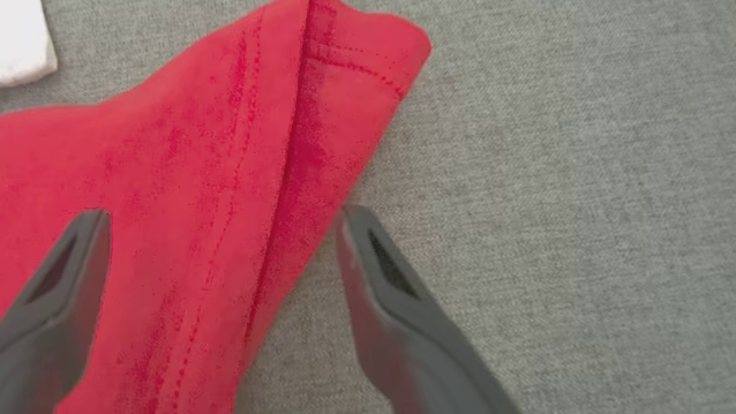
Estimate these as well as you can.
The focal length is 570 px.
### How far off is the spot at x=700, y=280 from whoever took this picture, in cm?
16.3

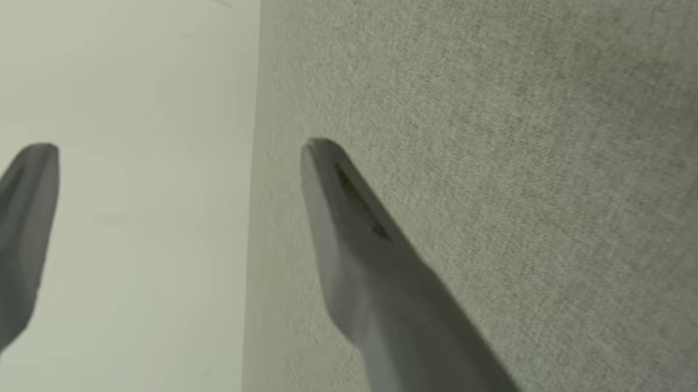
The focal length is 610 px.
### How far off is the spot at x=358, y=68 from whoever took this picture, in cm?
25.6

